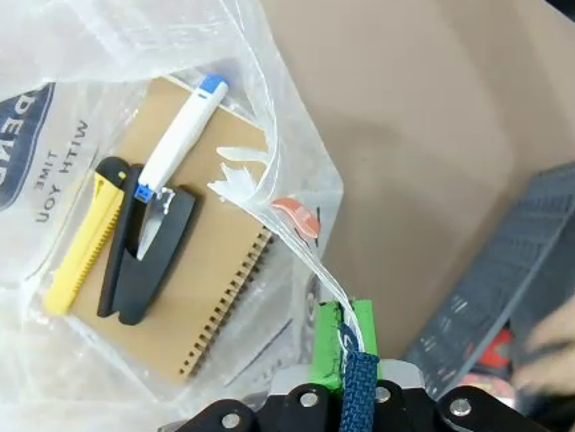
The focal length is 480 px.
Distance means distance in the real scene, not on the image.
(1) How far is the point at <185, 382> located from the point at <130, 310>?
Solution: 81mm
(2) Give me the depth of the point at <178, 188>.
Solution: 352mm
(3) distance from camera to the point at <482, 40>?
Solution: 362mm
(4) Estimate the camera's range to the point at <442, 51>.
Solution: 365mm
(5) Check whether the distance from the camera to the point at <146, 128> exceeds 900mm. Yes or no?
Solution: no
